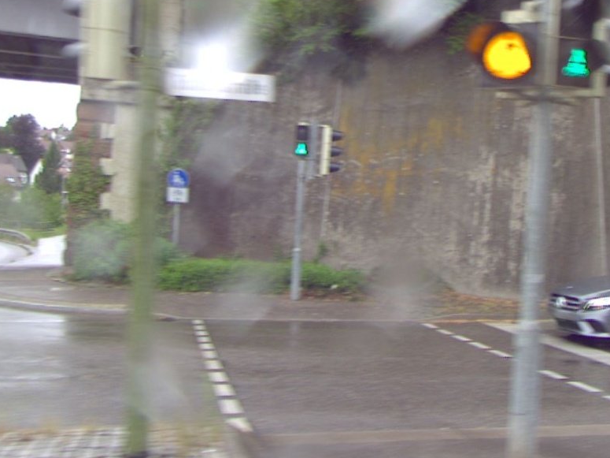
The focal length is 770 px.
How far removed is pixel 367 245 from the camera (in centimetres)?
1637

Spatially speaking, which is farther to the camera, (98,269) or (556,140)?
(98,269)

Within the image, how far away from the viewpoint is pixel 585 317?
1081 centimetres

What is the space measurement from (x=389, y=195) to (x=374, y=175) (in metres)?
0.55

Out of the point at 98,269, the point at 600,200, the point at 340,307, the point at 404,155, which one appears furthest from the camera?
the point at 98,269

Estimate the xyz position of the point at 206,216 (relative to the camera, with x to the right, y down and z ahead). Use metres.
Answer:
(-2.37, -0.28, 18.72)

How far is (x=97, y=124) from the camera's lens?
20.0m

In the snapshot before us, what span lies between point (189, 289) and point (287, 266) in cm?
204

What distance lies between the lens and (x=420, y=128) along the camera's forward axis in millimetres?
16384

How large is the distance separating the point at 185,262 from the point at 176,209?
1255mm

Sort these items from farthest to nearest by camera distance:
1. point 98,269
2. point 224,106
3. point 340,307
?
point 224,106 > point 98,269 > point 340,307

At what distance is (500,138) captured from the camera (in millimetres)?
15757

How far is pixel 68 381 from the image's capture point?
7.37 m

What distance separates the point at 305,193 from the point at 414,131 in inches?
107

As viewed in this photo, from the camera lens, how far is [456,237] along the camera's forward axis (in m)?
15.8

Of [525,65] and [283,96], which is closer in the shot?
[525,65]

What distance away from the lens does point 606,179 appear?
1503cm

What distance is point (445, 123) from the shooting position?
1624 centimetres

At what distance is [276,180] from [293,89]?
2.07 m

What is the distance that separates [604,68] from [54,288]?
13.8 metres

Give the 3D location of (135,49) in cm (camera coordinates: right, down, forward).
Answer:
(-95, -97, 439)

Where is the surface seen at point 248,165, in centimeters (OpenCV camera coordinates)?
(-132, -143, 1827)

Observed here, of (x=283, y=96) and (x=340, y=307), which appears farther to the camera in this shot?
(x=283, y=96)
